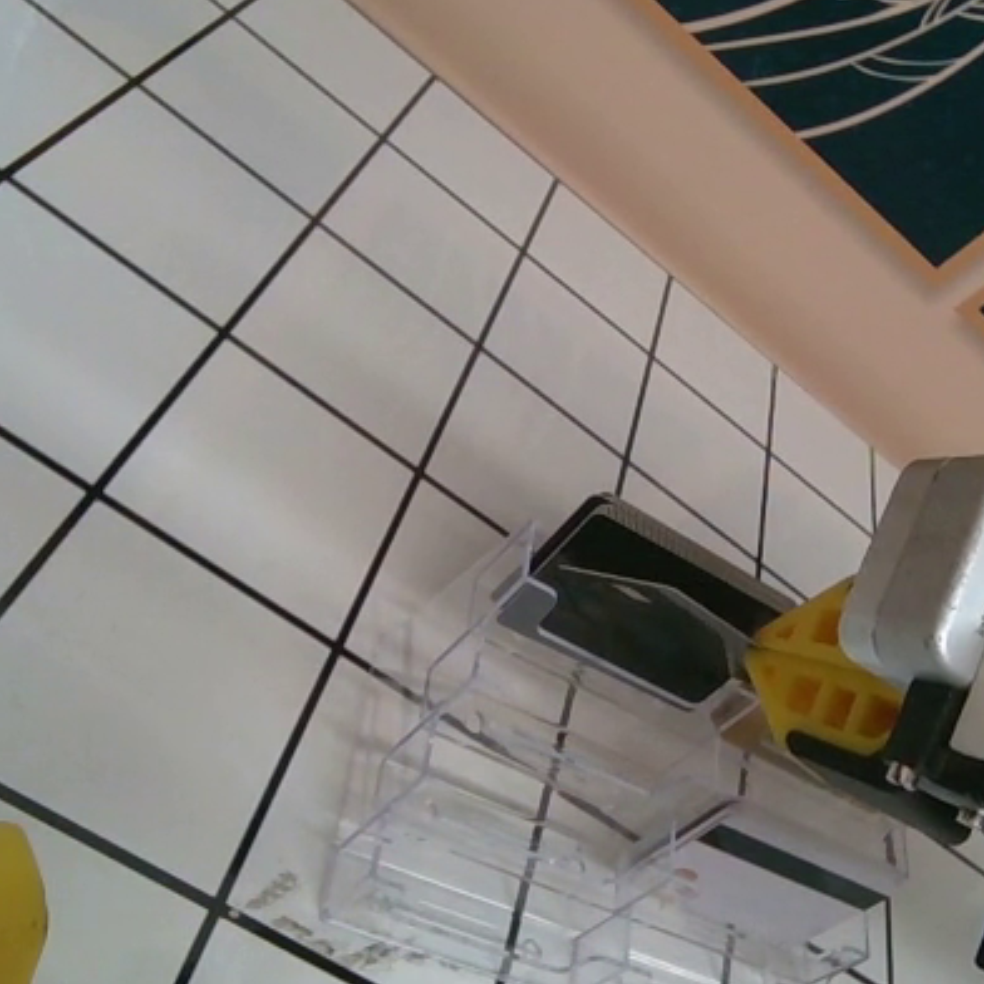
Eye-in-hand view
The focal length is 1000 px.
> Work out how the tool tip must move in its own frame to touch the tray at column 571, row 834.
right 19 millimetres, down 206 millimetres, forward 216 millimetres
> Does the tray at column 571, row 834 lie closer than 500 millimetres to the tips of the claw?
yes
